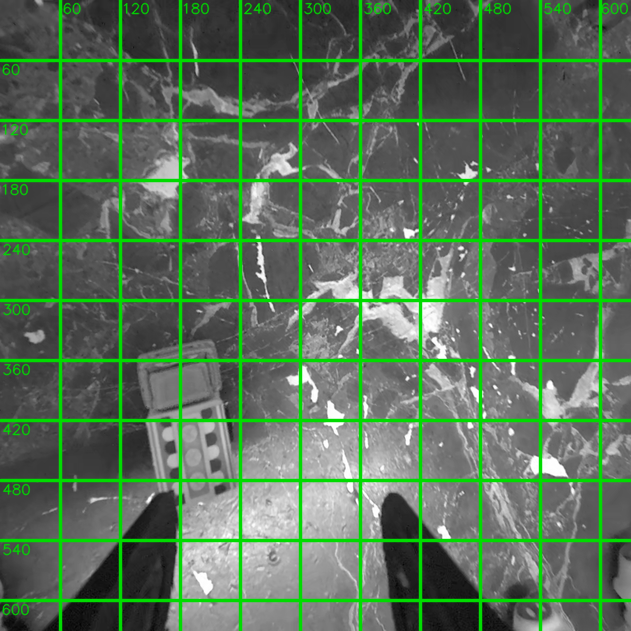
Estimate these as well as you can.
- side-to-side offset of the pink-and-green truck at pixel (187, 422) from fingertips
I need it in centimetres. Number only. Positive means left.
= 3.0
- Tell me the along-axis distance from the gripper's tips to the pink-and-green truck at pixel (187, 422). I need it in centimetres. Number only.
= 2.9
